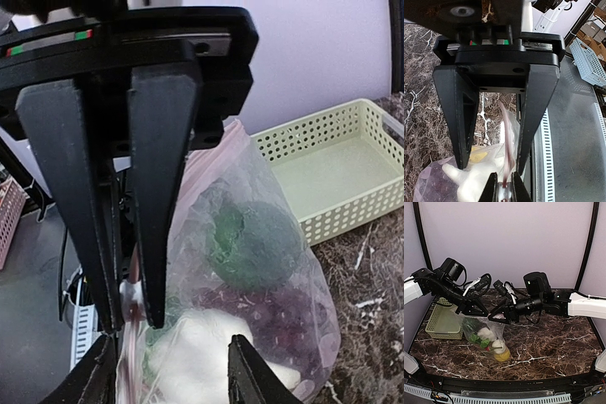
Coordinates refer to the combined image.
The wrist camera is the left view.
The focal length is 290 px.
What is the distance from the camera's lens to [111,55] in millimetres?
71

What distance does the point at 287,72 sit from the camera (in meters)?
0.576

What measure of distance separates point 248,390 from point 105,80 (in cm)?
9.8

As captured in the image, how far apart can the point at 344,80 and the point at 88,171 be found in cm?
70.9

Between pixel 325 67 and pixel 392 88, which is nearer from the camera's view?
pixel 325 67

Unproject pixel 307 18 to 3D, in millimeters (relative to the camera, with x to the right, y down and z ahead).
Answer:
(229, -380, 497)

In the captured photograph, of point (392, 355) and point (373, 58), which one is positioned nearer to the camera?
point (392, 355)

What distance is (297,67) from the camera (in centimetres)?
57.0

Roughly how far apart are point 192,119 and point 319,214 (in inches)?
12.38

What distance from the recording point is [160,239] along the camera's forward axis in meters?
0.079

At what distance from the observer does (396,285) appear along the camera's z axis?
0.321 m

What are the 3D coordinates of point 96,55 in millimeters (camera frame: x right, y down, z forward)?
(-29, -42, 71)

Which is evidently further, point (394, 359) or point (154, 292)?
point (394, 359)

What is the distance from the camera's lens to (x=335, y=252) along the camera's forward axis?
388 millimetres

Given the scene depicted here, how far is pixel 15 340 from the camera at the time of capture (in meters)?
0.425

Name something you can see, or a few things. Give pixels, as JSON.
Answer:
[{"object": "green leafy vegetable", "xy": [255, 240]}]

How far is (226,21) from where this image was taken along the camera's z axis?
8.2cm

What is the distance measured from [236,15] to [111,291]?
3.78 inches
